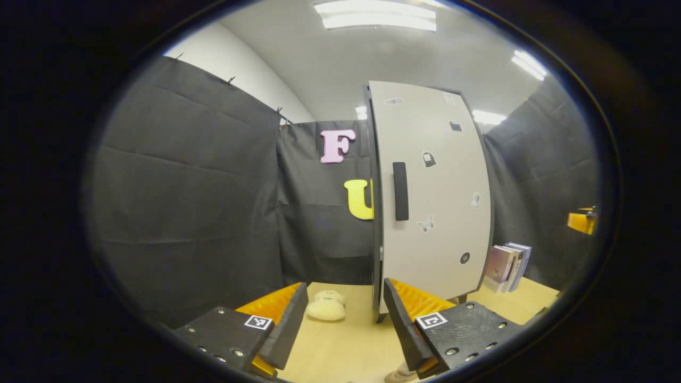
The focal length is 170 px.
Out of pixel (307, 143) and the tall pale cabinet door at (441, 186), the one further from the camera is pixel (307, 143).
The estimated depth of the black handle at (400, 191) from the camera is 369 mm.
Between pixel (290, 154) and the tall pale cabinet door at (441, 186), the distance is 1146 mm.
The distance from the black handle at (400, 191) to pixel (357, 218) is 768 mm.
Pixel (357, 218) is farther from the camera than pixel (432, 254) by 758 mm.
